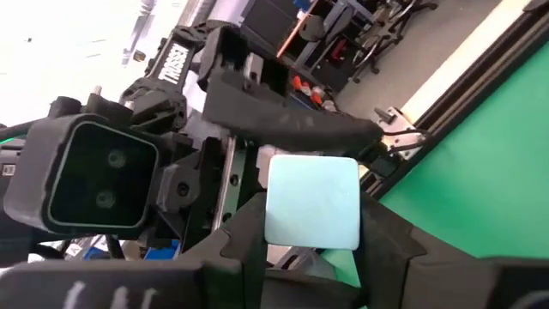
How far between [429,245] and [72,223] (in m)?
0.131

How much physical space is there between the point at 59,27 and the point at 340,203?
4375 millimetres

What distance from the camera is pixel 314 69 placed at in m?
3.557

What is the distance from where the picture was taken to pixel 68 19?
327.7cm

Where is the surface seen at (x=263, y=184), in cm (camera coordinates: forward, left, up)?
(15.1, 0.7, -1.6)

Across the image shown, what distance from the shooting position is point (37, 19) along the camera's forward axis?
122.74 inches

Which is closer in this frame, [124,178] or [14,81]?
[124,178]

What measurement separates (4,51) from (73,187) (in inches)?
169.83

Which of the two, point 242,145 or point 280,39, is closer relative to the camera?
point 242,145

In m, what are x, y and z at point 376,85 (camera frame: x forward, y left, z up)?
(2.754, -0.999, 0.701)

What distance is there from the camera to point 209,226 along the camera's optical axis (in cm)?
14.1

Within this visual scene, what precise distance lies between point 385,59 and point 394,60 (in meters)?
0.206

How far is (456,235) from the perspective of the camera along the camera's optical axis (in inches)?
14.18

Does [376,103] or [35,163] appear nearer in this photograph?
[35,163]

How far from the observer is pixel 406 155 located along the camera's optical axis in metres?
0.508

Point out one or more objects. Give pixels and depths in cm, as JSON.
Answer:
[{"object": "pale mint block", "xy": [313, 202], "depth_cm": 9.0}]

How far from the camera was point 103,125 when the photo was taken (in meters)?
0.116

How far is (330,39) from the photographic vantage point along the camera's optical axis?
3.333 metres
